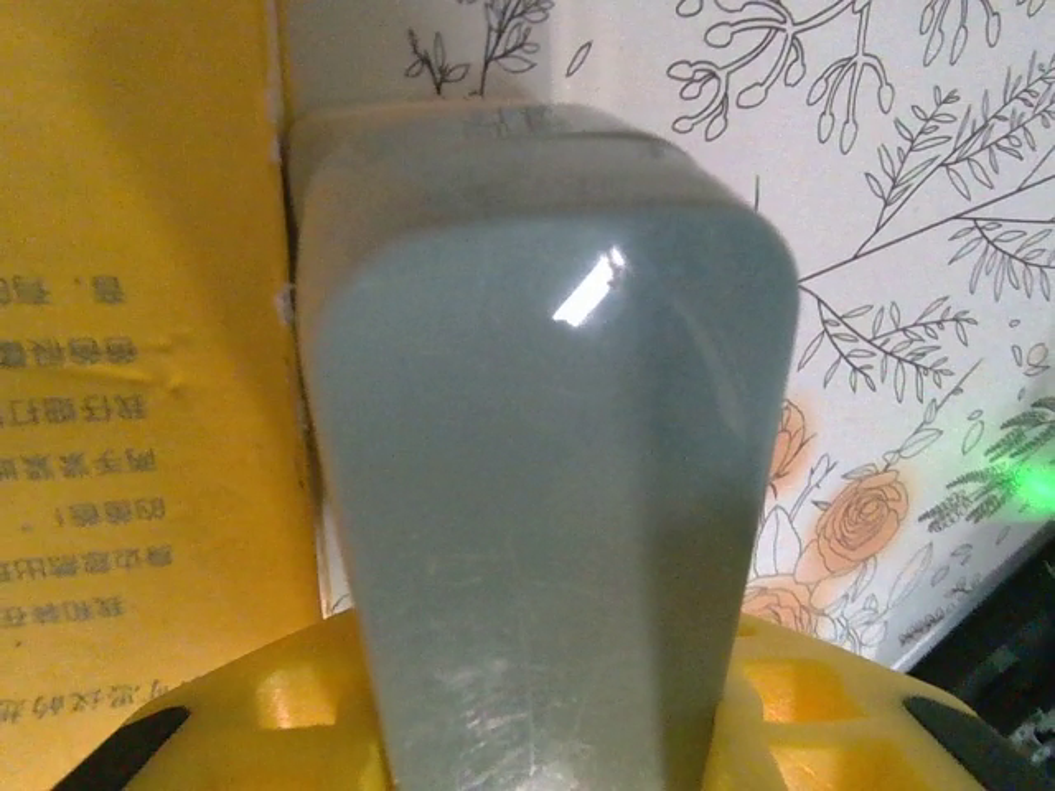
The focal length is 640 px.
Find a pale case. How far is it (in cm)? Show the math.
Position in the image: (543, 412)
Endpoints: (320, 448), (772, 448)
Size in the image = 772 - 320 = 452 px
Physical size ≈ 3.6 cm
Distance = focal length * physical size / size in the image = 640 * 3.6 / 452 = 5.1 cm
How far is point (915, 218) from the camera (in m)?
0.12
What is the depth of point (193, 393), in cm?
7.7
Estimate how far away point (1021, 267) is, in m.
0.14
